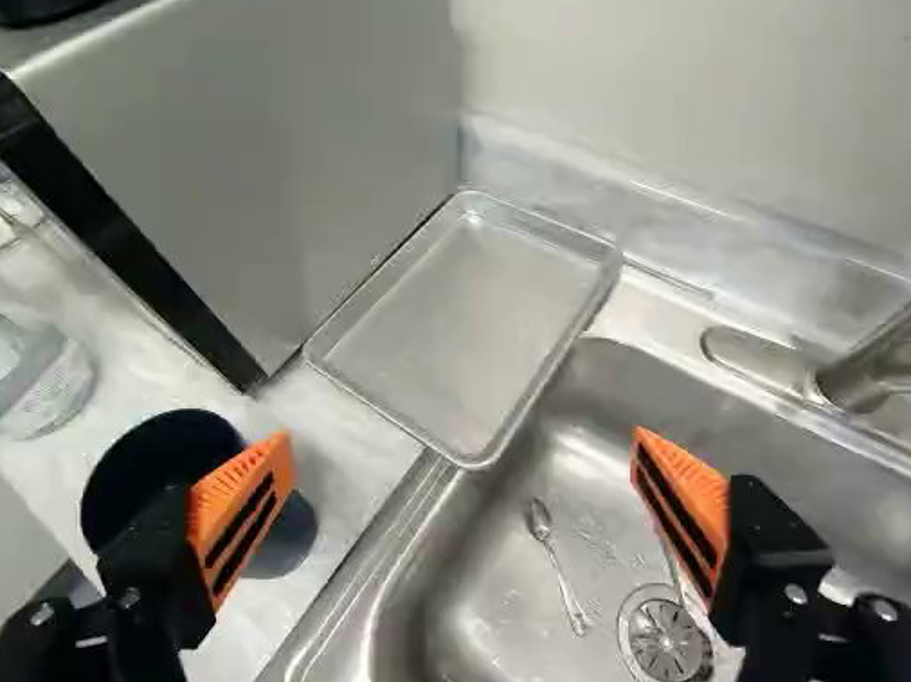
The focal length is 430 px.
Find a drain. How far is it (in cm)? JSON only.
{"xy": [665, 639], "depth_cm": 50.0}
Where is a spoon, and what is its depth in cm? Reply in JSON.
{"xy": [557, 565], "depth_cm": 53.8}
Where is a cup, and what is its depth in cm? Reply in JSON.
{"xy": [159, 452], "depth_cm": 27.3}
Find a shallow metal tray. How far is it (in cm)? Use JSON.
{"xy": [469, 326], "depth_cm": 48.5}
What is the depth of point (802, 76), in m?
0.346
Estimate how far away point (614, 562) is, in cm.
54.0
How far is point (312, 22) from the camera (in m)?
0.292
